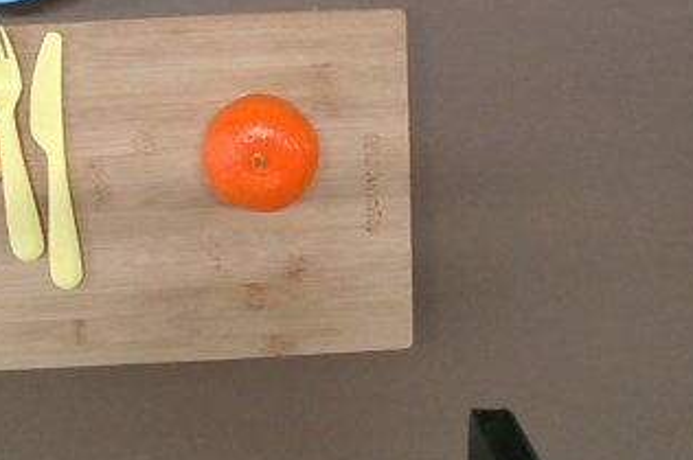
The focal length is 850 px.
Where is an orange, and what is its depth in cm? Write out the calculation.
Position in the image: (259, 141)
Edges: (202, 153), (319, 153)
Span in the image = 319 - 202 = 117 px
Actual span ≈ 7.2 cm
Depth = focal length * actual span / span in the image = 850 * 7.2 / 117 = 52.3 cm
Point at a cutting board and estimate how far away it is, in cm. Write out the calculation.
Position in the image: (196, 279)
Edges: (163, 18), (177, 359)
Span in the image = sqrt((177 - 163)^2 + (359 - 18)^2) = 341 px
Actual span ≈ 23.6 cm
Depth = focal length * actual span / span in the image = 850 * 23.6 / 341 = 58.8 cm
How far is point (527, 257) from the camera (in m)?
0.60
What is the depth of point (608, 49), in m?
0.59
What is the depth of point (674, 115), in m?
0.59
